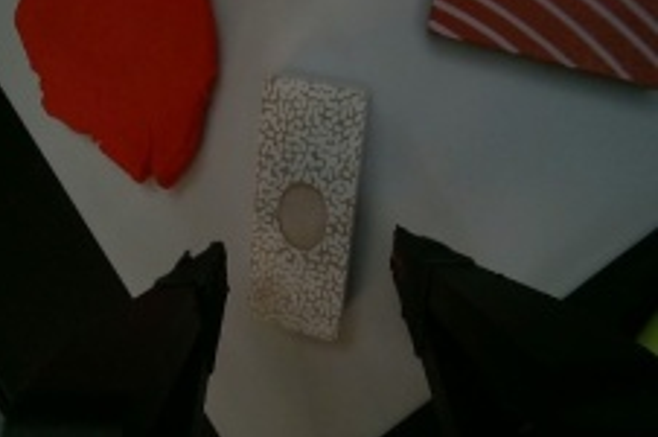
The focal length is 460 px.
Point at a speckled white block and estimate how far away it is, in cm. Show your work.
Position in the image: (307, 196)
Edges: (256, 203), (352, 211)
Size in pixels = √((352 - 256)² + (211 - 203)²) = 96 px
True size ≈ 3.6 cm
Depth = focal length · true size / size in pixels = 460 · 3.6 / 96 = 17.2 cm
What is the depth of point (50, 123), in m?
0.213
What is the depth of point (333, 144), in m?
0.162
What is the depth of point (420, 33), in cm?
16.7
